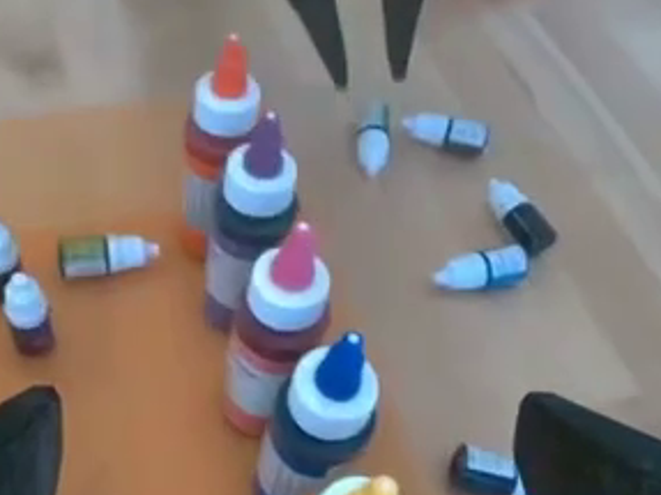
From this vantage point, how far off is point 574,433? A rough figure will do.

The depth is 10 cm.

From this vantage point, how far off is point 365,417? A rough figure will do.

The depth is 23 cm.

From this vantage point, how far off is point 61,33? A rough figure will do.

The depth is 47 cm.

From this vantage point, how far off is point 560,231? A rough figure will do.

The depth is 43 cm.

